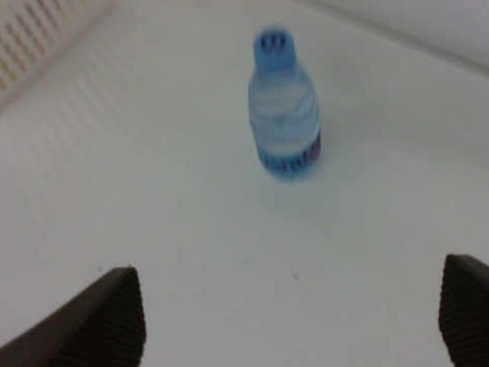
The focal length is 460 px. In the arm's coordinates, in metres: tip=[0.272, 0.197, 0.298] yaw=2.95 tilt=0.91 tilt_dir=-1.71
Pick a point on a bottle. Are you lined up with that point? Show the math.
Bottle: at (283, 107)
Spot straight below the gripper: below the picture
Offset right in the picture ~ -0.010 m
Offset up in the picture ~ 0.228 m
Picture right, in the arm's axes = (cos(yaw), sin(yaw)) = (cos(2.95), sin(2.95)) = (-0.982, 0.190)
Picture up, in the arm's axes = (-sin(yaw), cos(yaw)) = (-0.190, -0.982)
Move = offset right * picture right + offset up * picture up = -0.010 * (-0.982, 0.190) + 0.228 * (-0.190, -0.982) = (-0.034, -0.226) m
Goal = tip + move = (0.272, 0.197) + (-0.034, -0.226) = (0.238, -0.029) m
Length of the move = sqrt((-0.034)**2 + (-0.226)**2) = 0.229 m
Lined up (within 0.02 m)? 0.229 >= 0.02, so no
